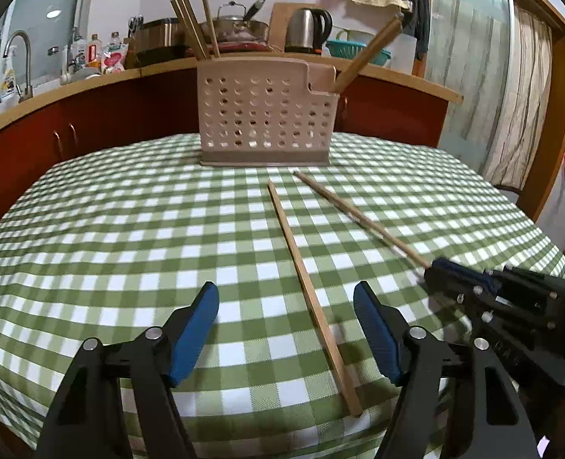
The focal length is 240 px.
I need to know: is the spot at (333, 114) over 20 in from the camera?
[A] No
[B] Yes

[A]

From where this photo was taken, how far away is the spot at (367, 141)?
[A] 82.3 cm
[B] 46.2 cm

[B]

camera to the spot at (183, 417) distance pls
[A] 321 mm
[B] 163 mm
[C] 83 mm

[C]

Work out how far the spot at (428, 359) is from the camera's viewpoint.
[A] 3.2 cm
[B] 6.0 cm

[B]

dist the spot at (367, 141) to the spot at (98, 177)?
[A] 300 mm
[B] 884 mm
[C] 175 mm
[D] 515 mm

[D]

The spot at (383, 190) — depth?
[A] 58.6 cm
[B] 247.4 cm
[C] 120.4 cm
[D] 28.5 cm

[D]

